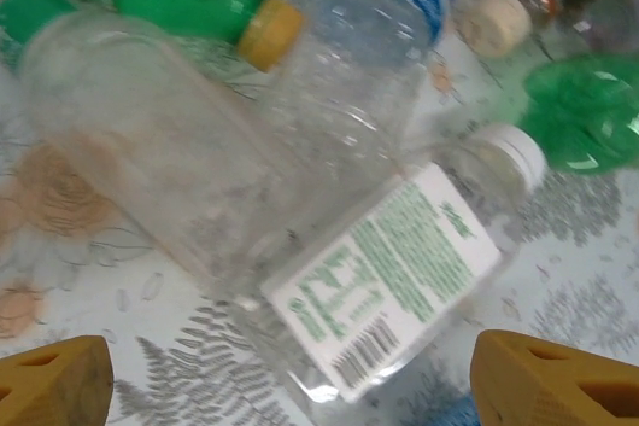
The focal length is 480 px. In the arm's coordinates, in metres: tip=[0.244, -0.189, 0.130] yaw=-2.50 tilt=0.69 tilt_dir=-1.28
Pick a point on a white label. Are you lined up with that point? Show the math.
White label: at (384, 276)
Going straight down, the gripper lands at: (216, 311)
Offset right in the picture ≈ 0.062 m
Offset up in the picture ≈ 0.015 m
Picture right, in the arm's axes = (cos(yaw), sin(yaw)) = (cos(-2.50), sin(-2.50)) = (-0.801, -0.598)
Picture up, in the arm's axes = (-sin(yaw), cos(yaw)) = (0.598, -0.801)
Move = offset right × picture right + offset up × picture up = 0.062 × (-0.801, -0.598) + 0.015 × (0.598, -0.801) = (-0.041, -0.049) m
Target = tip + move = (0.244, -0.189) + (-0.041, -0.049) = (0.203, -0.238) m
Length of the move = √((-0.041)² + (-0.049)²) = 0.064 m
Lined up (within 0.02 m)? 0.064 ≥ 0.02, so no
